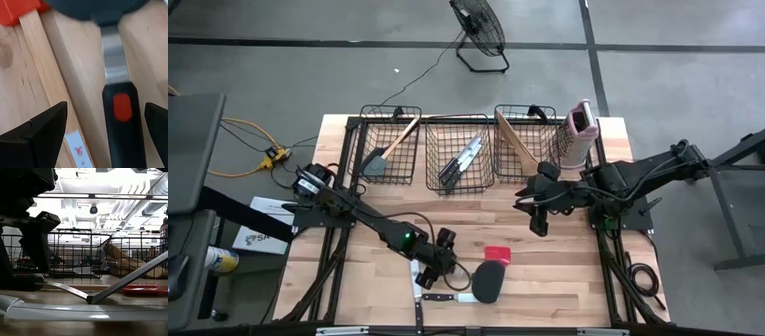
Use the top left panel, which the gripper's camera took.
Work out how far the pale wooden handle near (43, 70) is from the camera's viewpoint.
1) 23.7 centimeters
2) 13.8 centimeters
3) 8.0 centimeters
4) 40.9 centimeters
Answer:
2)
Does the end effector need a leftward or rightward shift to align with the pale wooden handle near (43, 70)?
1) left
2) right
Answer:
1)
